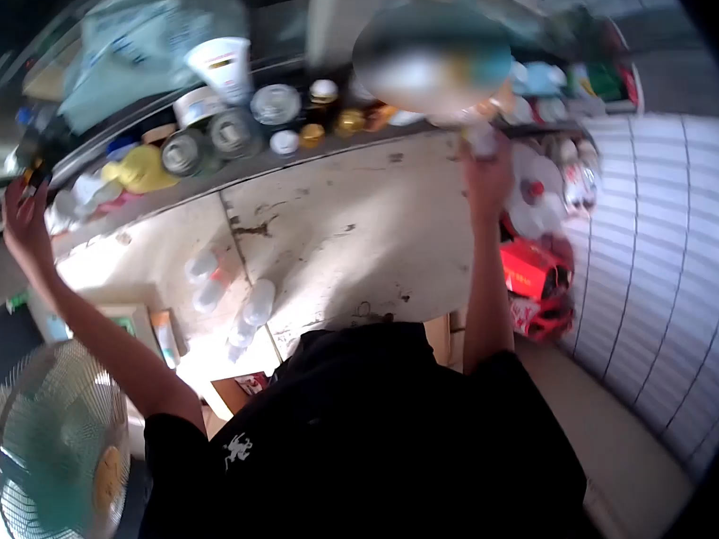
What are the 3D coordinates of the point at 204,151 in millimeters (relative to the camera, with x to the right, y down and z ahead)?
(-182, -142, 291)

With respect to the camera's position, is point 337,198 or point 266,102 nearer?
point 266,102

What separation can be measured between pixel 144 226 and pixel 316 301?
376mm

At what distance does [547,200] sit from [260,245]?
0.79m

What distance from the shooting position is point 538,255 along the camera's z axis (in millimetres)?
1190

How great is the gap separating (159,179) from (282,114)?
185 millimetres

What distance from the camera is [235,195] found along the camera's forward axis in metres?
0.48

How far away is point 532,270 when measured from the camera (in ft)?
3.74

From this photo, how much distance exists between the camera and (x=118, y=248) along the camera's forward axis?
44.0 centimetres

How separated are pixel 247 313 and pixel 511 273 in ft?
3.83

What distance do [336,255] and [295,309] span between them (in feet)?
0.44

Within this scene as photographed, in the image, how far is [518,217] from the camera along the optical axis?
727mm

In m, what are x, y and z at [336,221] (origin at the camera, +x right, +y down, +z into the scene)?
(-0.040, -0.087, 0.523)

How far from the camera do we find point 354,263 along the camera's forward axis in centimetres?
55.1

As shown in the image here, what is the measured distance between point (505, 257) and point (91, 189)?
1494mm

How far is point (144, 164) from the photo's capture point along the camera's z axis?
10.22 inches

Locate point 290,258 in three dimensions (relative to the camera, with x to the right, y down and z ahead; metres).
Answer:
(-0.128, -0.020, 0.526)

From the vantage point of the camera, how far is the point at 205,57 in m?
0.20

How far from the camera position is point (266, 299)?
1.547 feet
